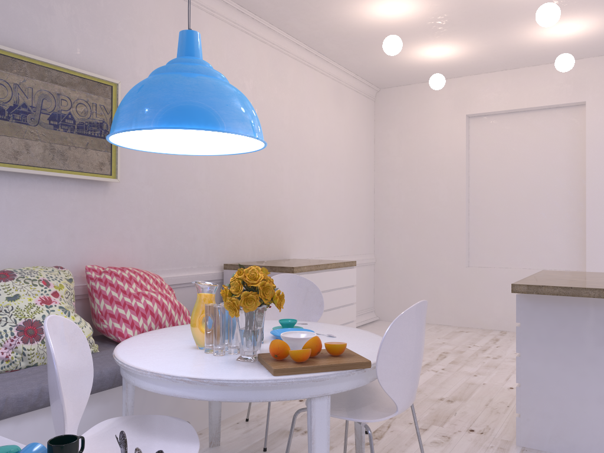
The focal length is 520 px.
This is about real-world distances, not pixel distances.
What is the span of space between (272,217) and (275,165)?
1.59ft

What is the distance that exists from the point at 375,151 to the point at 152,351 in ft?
16.8

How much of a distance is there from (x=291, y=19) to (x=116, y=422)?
3720 mm

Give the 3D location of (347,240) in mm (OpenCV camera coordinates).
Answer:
(529, 167, 6057)

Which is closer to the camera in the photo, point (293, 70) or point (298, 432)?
point (298, 432)

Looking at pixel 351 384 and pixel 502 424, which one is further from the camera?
pixel 502 424

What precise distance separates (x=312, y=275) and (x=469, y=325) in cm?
288

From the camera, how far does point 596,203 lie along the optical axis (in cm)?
540

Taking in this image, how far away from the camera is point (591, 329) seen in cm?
252

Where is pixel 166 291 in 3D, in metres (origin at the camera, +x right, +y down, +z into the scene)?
(-0.83, 0.40, 3.20)

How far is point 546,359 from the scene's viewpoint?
2.63 meters

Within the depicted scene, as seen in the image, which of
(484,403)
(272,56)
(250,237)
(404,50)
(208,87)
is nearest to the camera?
(208,87)

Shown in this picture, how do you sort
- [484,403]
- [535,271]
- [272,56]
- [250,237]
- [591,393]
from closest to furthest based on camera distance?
[591,393]
[484,403]
[250,237]
[272,56]
[535,271]

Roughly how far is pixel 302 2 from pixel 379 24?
0.81 meters

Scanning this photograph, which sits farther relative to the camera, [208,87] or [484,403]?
[484,403]

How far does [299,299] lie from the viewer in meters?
3.17

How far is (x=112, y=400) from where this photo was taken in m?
2.38

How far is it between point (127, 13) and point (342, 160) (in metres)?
3.08

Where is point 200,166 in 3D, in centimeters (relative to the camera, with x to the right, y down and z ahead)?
(-77, -46, 396)

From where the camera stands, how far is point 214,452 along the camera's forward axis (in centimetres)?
260

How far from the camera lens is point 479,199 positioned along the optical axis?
242 inches

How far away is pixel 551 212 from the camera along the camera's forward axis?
18.9ft

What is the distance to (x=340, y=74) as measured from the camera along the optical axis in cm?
587
